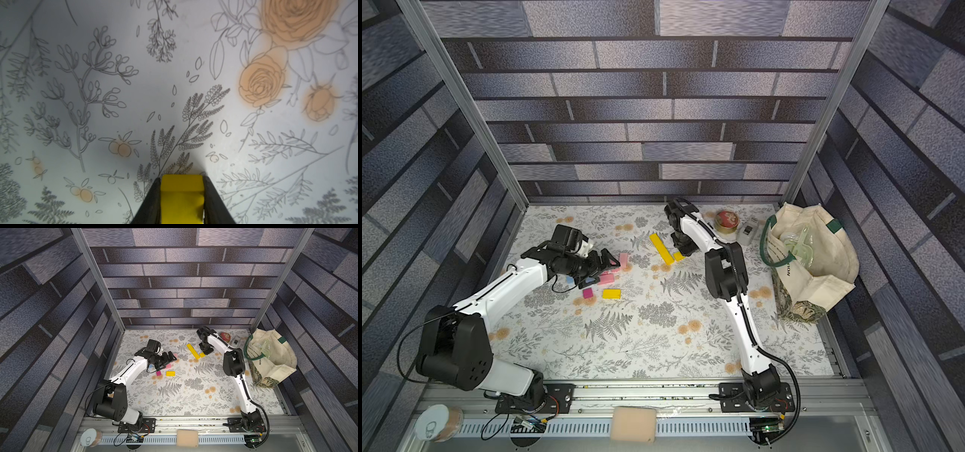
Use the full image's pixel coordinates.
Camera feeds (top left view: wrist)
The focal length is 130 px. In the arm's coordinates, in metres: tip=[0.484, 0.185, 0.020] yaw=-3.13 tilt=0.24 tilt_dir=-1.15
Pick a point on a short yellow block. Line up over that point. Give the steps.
Short yellow block: pixel (182, 194)
Spot straight below the gripper: (181, 184)
Error right in the picture ≈ 0.002 m
Error up in the picture ≈ 0.004 m
Picture right, in the arm's axes = (cos(yaw), sin(yaw)) = (cos(-3.13), sin(-3.13)) = (-1.000, -0.012)
Picture up, in the arm's axes = (-sin(yaw), cos(yaw)) = (0.012, -1.000)
Move = error right · picture right + error up · picture up = 0.002 · (-1.000, -0.012) + 0.004 · (0.012, -1.000) = (-0.002, -0.004) m
Goal = tip + move = (0.484, 0.185) + (-0.002, -0.004) = (0.482, 0.181) m
Distance to move = √((-0.002)² + (-0.004)²) = 0.004 m
Lined up to begin with (within 0.02 m)? 0.004 < 0.02, so yes
